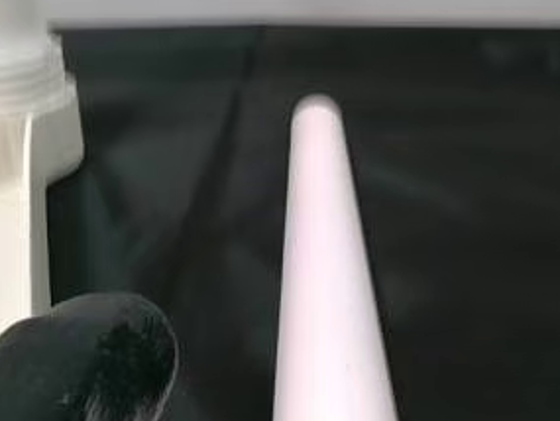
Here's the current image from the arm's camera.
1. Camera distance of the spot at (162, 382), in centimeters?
9.1 centimeters.
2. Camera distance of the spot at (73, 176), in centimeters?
39.0 centimeters.
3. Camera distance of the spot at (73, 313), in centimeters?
9.7 centimeters.
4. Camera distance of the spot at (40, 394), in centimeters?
7.0 centimeters.
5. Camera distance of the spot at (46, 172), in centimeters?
36.7 centimeters.
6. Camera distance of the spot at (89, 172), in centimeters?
39.3 centimeters.
